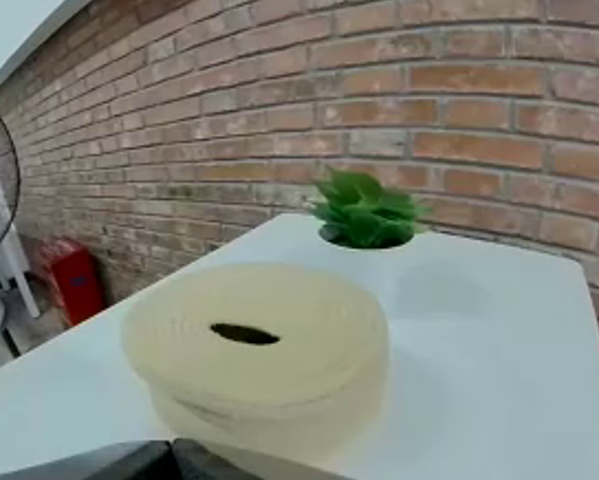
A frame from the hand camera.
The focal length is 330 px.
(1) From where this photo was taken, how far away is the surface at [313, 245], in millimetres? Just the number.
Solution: 645
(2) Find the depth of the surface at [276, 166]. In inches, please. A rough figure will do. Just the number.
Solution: 32
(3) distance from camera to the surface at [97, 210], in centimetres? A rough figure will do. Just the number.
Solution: 128
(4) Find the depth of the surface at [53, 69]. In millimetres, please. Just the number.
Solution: 1084
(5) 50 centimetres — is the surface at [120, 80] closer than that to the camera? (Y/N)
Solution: N
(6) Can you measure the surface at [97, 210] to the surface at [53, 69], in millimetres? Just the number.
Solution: 659
